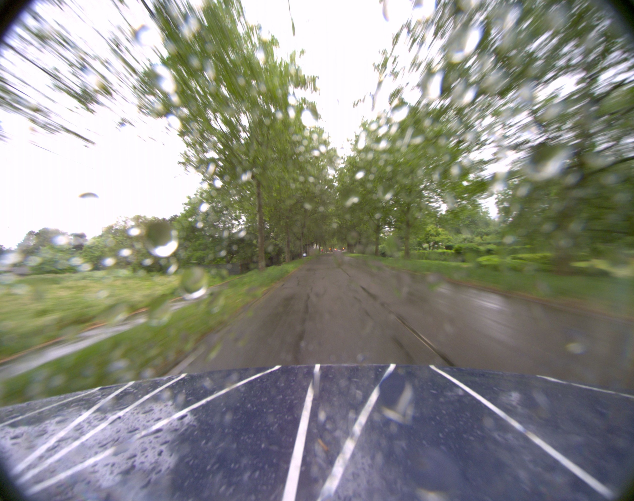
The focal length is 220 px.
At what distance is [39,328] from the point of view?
826cm

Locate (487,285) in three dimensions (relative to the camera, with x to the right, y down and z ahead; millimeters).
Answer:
(5852, 1125, 7706)

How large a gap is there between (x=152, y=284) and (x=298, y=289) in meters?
16.2

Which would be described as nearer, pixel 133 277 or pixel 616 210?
pixel 616 210

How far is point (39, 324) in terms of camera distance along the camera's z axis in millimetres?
9167

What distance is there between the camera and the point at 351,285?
9.91 metres

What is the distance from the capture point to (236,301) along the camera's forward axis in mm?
7469

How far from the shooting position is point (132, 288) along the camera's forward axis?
56.1ft

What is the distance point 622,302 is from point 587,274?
11522 millimetres

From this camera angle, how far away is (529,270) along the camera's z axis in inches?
605

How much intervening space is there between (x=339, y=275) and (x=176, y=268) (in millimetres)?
24652

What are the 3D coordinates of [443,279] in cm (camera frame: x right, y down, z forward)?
(559, 120, 995)

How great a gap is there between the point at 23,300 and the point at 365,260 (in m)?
29.2

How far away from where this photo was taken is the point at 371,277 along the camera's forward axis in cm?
1199

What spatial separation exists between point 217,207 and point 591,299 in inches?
1271

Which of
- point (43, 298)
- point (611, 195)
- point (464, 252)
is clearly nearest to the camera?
point (611, 195)

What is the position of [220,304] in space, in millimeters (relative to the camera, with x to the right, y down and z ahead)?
(-2960, 1580, 6775)

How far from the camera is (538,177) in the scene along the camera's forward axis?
14121mm

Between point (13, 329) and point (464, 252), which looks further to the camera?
point (464, 252)

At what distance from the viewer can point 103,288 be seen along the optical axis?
17.7 meters

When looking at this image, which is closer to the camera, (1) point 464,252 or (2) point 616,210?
(2) point 616,210

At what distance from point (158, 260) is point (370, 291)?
30.2 meters

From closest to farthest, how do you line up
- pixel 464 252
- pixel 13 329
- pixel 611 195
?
pixel 13 329
pixel 611 195
pixel 464 252
